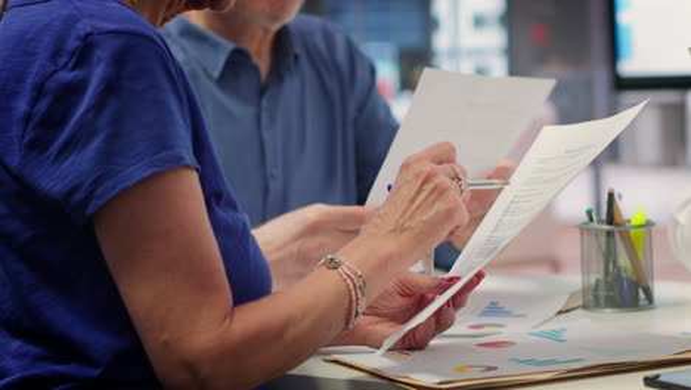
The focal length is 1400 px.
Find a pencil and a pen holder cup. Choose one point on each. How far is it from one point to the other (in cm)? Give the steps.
Pencil: at (632, 254), depth ≈ 146.9 cm
Pen holder cup: at (616, 266), depth ≈ 146.9 cm
Gap across the image ≈ 2.1 cm
Depth gap = 146.9 - 146.9 = 0.0 cm
Distance = √(gap across the image² + depth gap²) = √(2.1² + 0.0²) = 2.1 cm
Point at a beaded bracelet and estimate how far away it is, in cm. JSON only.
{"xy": [350, 282], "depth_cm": 119.1}
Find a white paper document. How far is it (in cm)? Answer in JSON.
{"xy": [529, 195], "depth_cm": 129.4}
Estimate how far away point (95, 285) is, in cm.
116.5
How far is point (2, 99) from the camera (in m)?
1.154
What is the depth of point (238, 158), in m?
1.863
